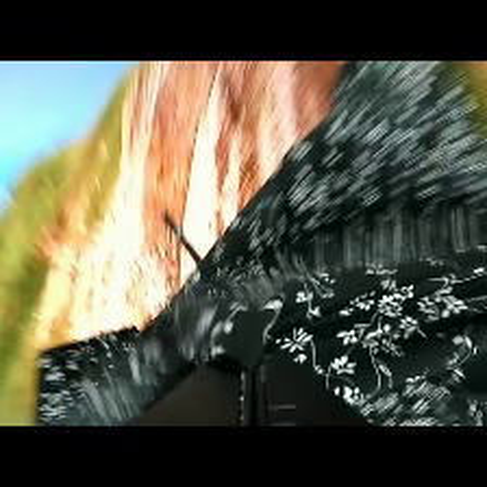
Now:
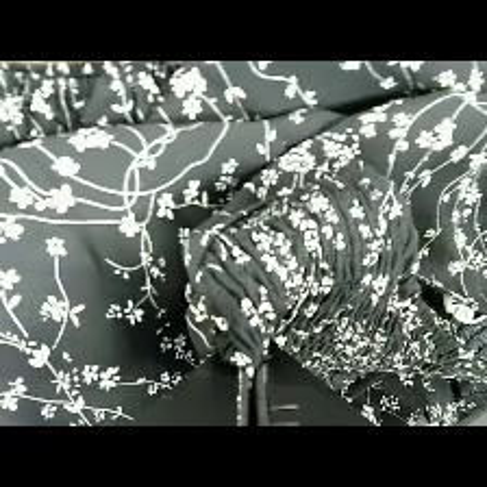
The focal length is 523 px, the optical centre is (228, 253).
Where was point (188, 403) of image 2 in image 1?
on the gripper
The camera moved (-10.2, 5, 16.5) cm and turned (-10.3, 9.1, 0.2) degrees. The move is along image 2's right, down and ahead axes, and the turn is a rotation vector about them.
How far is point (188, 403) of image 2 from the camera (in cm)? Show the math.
In image 1: it moves with the camera, so can't triangulate
Depth ~ 9.9 cm
